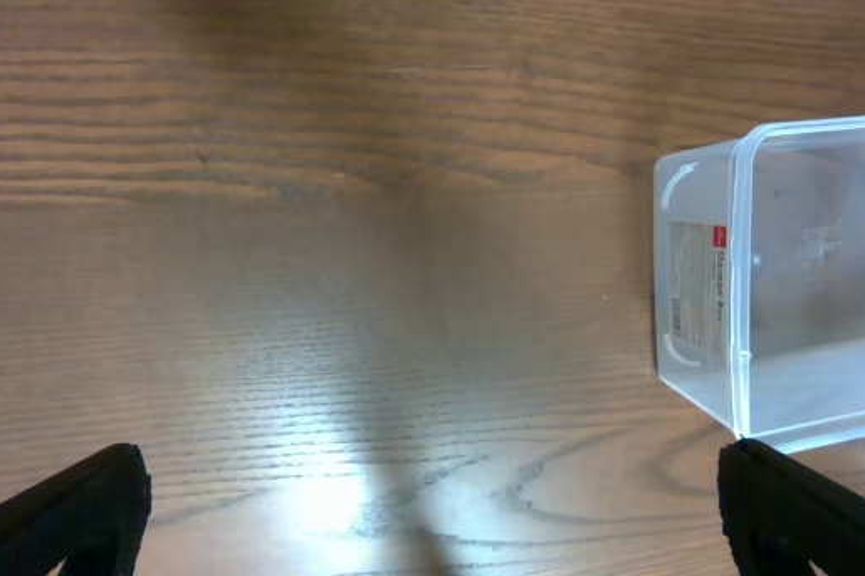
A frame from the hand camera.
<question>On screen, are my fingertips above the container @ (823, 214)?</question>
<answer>no</answer>
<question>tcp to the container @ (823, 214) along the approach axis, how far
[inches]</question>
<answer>12.7</answer>
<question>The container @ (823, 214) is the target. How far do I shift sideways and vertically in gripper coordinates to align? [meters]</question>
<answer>0.281 right and 0.068 down</answer>
